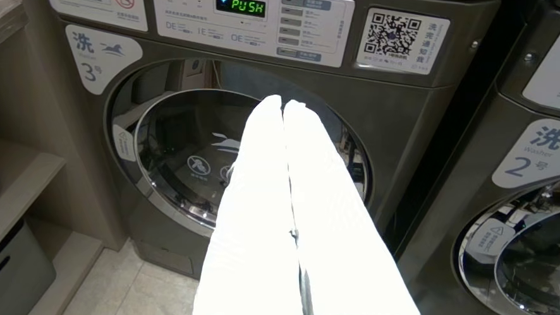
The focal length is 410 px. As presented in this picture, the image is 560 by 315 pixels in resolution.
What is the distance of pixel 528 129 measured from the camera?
60.9 centimetres

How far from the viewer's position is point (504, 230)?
0.771 metres

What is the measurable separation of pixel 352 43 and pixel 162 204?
1.996 feet

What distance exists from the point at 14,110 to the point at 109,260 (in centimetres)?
60.0

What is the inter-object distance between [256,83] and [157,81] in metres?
0.182

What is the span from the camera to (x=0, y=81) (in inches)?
30.95

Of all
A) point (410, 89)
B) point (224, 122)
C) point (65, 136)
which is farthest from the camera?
point (65, 136)

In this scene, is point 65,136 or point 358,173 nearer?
point 358,173

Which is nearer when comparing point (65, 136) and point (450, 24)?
point (450, 24)

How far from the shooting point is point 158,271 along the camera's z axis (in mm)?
1259

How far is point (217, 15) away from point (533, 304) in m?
0.842

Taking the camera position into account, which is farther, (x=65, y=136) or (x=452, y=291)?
(x=452, y=291)

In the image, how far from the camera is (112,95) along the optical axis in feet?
2.431

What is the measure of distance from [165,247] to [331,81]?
755mm

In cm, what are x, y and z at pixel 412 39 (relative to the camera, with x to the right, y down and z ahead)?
(17.0, -15.4, 55.0)

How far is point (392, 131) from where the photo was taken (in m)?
0.679

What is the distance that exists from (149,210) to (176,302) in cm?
34.6

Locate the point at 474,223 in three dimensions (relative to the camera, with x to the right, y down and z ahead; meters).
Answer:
(0.348, 0.118, 0.783)

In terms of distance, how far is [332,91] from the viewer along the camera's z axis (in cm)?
63.5

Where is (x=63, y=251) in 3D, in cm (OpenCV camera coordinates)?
(-66.8, 29.0, 122.8)

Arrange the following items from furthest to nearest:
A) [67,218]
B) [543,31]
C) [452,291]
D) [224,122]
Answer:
1. [67,218]
2. [452,291]
3. [224,122]
4. [543,31]

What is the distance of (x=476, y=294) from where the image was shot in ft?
3.027

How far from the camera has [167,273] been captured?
1258mm
